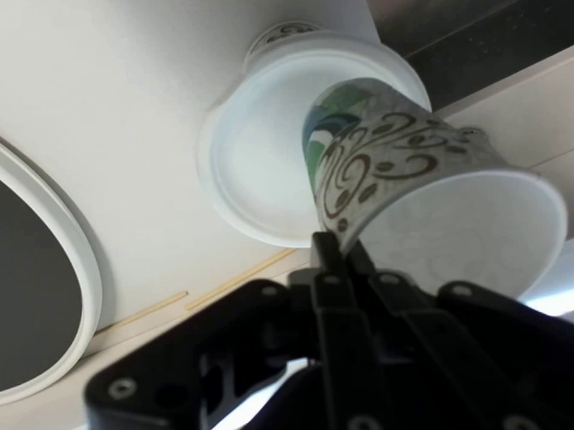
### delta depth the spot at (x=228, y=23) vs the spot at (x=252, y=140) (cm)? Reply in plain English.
6.8 cm, approximately.

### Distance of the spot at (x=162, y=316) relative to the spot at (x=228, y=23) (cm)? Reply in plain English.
It's about 35.4 cm.

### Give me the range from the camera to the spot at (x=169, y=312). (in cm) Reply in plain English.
About 53.4 cm from the camera.

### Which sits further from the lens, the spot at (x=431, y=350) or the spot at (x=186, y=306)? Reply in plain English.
The spot at (x=186, y=306).

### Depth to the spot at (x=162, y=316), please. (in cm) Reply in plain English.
Maybe 53.5 cm.

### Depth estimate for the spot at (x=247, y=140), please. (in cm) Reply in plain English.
27.7 cm.

